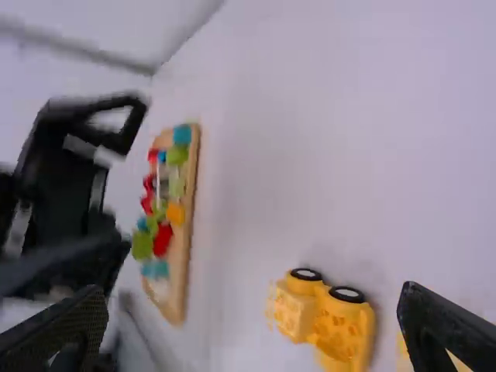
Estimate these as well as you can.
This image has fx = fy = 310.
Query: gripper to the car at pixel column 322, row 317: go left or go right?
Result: Right.
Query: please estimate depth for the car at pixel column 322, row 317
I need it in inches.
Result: 9.7 inches.
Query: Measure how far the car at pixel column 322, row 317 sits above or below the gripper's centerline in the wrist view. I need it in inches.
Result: Down by 5.1 inches.
